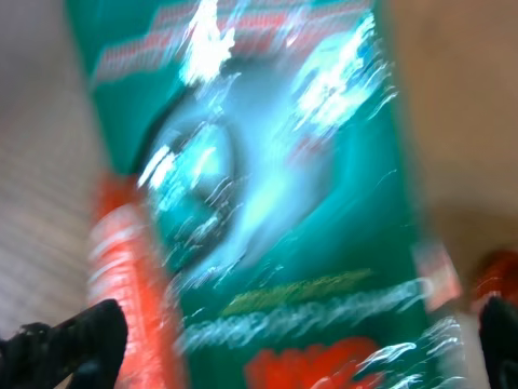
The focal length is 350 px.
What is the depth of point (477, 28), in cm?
22.2
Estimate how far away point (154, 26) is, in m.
0.146
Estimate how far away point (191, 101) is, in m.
0.150
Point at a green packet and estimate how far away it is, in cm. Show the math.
Location: (243, 86)
Edges: (151, 224), (409, 154)
Size in the image = √((409 − 151)² + (224 − 154)²) = 267 px
Physical size ≈ 12.2 cm
Distance = focal length × physical size ÷ size in the image = 350 × 12.2 ÷ 267 = 16.0 cm
